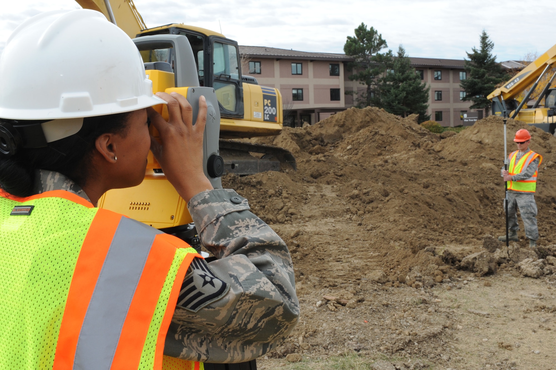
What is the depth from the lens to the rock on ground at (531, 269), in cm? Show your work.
Edges: (516, 265), (544, 265)
Physical size across the line of sight ≈ 36.1 cm
Apparent size = 544 - 516 = 28 px
Focal length ≈ 430 px
Depth = focal length × physical size / apparent size = 430 × 36.1 / 28 = 554.4 cm
